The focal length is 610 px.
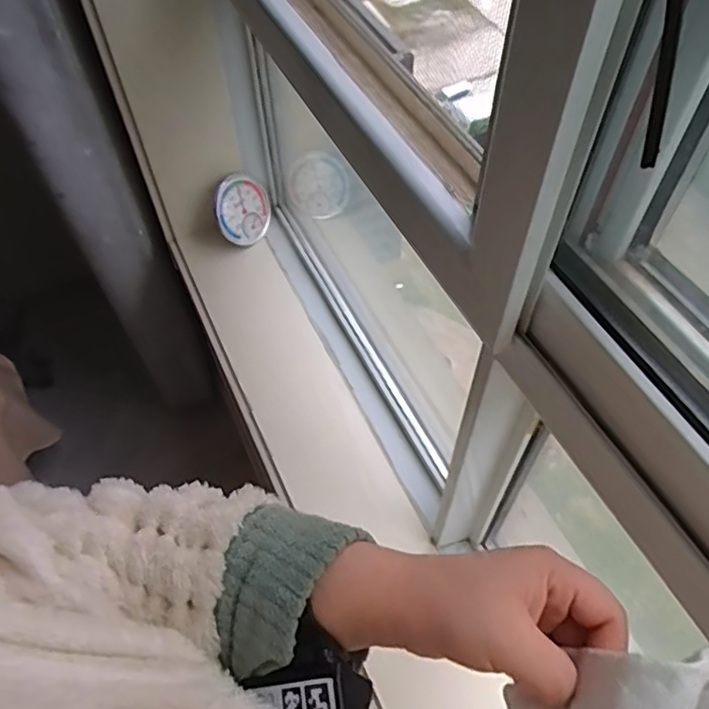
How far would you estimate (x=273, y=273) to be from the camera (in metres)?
1.218

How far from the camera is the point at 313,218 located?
1214mm

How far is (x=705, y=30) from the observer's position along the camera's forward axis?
0.267 metres

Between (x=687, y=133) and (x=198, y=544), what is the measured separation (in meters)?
0.338

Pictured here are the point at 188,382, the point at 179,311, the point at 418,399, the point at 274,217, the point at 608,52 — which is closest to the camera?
the point at 608,52

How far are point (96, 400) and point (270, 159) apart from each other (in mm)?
1075

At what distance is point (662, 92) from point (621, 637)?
9.79 inches

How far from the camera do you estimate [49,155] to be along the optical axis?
0.998 m

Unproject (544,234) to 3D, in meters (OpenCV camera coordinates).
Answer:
(0.104, -0.065, 0.333)

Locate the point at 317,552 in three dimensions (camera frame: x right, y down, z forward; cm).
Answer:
(-2.0, 10.7, 33.1)

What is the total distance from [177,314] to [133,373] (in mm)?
383

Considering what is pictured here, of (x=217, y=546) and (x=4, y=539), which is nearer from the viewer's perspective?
(x=4, y=539)

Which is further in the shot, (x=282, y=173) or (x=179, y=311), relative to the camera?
(x=179, y=311)

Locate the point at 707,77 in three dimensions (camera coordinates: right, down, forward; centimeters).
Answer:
(16.4, -12.8, 28.4)

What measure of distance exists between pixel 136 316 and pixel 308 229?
53.4 centimetres

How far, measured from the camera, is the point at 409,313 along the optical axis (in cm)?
110.6

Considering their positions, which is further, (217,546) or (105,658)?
(217,546)

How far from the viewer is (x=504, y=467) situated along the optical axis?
0.618 m

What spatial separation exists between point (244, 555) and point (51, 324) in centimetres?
147.9

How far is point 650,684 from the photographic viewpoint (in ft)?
0.877

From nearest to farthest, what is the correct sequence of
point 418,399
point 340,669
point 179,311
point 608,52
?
1. point 608,52
2. point 340,669
3. point 418,399
4. point 179,311

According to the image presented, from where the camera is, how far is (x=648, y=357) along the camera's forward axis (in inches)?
15.25

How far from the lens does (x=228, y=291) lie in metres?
1.327
